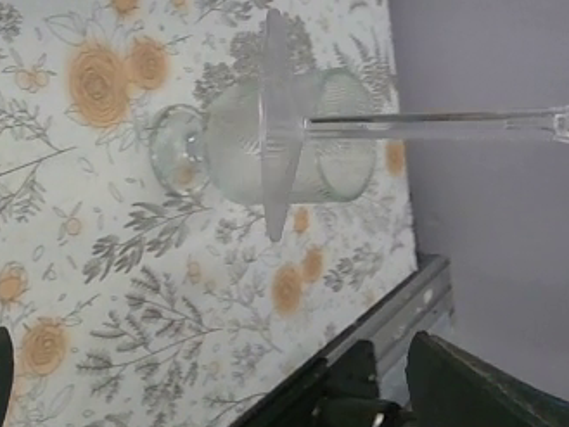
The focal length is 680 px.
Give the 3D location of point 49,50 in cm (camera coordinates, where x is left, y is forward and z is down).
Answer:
(11.8, 33.5, -8.1)

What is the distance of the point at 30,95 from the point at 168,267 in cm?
13.2

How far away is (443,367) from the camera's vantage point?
0.421ft

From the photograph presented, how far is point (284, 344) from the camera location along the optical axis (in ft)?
1.674

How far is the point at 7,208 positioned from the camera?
31.3 cm

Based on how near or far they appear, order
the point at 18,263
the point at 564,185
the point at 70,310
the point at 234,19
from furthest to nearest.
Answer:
the point at 564,185, the point at 234,19, the point at 70,310, the point at 18,263

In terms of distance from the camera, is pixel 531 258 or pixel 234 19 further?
pixel 531 258

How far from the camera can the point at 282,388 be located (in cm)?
51.3

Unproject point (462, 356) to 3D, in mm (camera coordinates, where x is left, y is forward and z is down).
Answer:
(-32, 124, 26)

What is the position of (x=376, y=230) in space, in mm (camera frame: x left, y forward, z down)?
(-83, 634, 17)

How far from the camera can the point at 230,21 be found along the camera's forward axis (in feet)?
1.504

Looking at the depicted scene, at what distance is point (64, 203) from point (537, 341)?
572 mm

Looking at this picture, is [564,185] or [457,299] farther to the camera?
[457,299]

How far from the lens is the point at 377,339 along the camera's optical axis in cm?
63.6

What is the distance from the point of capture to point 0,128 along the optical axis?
0.311 m

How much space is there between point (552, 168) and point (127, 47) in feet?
1.502

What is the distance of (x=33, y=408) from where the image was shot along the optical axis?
322 mm

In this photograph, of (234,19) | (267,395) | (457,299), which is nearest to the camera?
(234,19)

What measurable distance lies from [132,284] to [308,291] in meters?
0.190

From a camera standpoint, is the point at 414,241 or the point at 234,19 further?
the point at 414,241

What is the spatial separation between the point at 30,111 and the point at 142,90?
80 mm

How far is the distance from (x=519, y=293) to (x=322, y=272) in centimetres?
28.5

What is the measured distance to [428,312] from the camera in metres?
0.736
